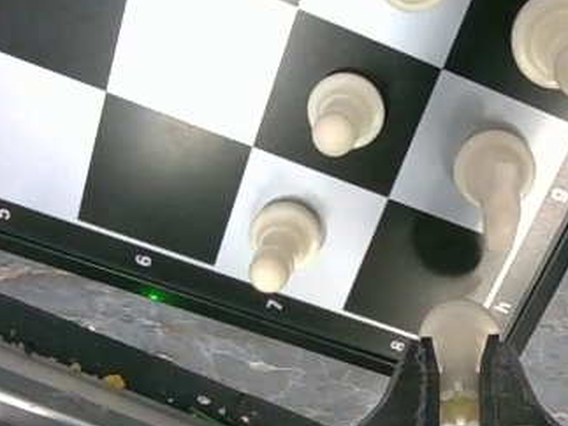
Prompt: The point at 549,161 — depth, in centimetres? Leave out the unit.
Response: 16.3

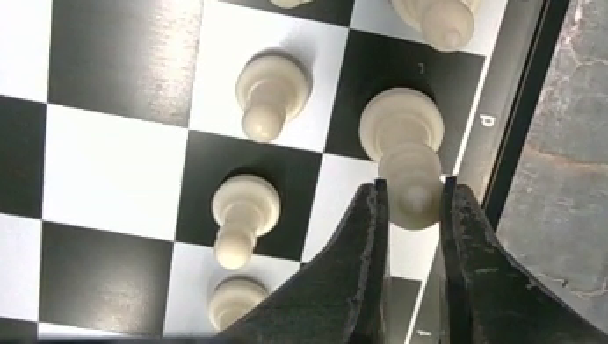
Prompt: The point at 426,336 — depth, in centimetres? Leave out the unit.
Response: 7.8

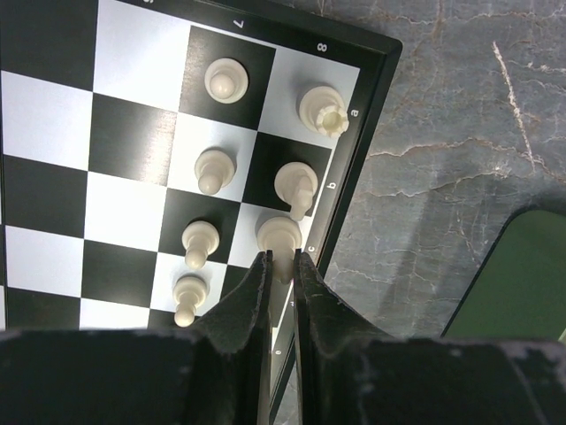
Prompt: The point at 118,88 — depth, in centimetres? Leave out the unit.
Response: 14.4

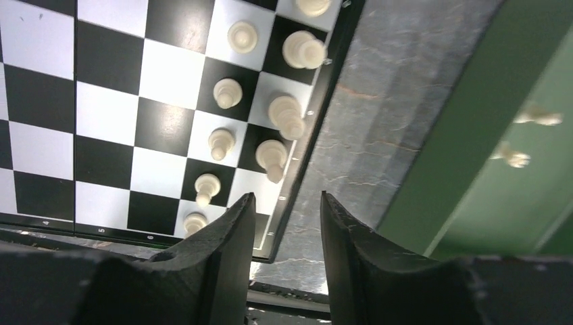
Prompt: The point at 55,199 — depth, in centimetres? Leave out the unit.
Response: 18.4

